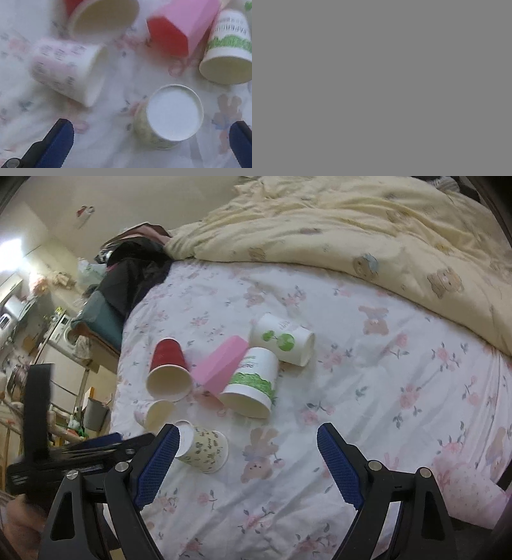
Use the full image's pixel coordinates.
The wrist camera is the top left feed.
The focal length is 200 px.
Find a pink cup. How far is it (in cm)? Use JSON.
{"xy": [185, 21], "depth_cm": 21.9}
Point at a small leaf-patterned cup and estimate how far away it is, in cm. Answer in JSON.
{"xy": [169, 118], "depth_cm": 17.5}
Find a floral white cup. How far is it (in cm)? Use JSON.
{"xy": [69, 69], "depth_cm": 17.6}
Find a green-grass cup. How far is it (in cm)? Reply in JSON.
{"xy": [231, 50], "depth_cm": 20.8}
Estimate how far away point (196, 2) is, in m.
0.24
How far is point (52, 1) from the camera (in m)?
0.26
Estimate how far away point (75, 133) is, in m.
0.21
